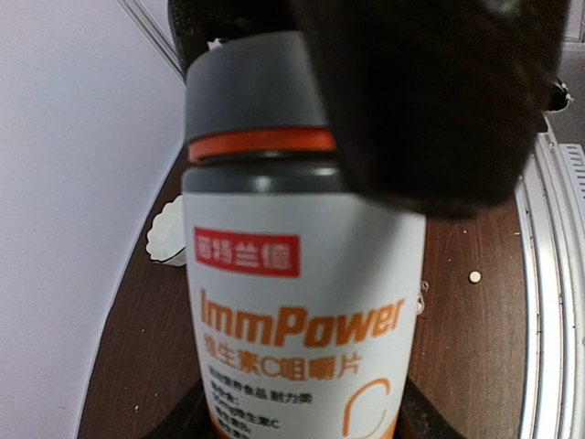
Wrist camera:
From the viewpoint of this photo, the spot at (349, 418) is 51 mm away.
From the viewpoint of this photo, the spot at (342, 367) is 48 mm away.
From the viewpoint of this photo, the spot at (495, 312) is 282 mm away.
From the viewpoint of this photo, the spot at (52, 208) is 465 mm away.
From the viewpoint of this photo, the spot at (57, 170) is 471 mm away.
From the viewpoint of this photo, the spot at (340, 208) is 44 mm away.
